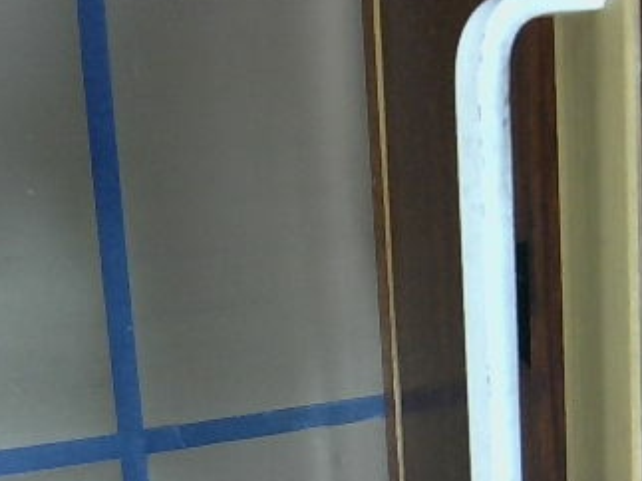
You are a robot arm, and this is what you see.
Who's closer to the camera, the surface at (336, 227) or the surface at (456, 10)?

The surface at (456, 10) is closer.

Who's closer to the camera, the surface at (567, 348) or the surface at (342, 213)?

The surface at (567, 348) is closer.

Who's closer to the camera, the surface at (78, 336) or the surface at (563, 235)?

The surface at (563, 235) is closer.

